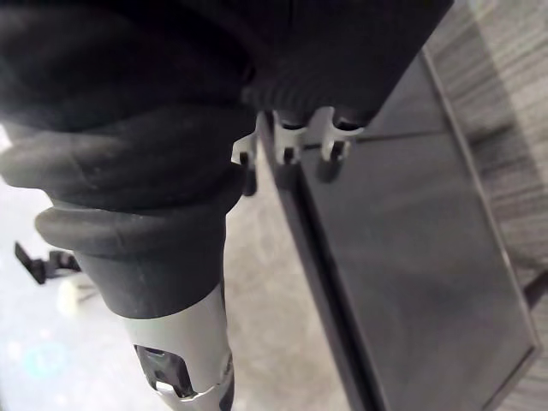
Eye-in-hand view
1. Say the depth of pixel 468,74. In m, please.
0.559
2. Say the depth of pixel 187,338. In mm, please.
64
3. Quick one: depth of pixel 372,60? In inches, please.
2.6
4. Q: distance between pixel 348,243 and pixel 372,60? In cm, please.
24.8
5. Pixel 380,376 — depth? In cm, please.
27.4
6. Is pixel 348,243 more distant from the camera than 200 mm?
yes
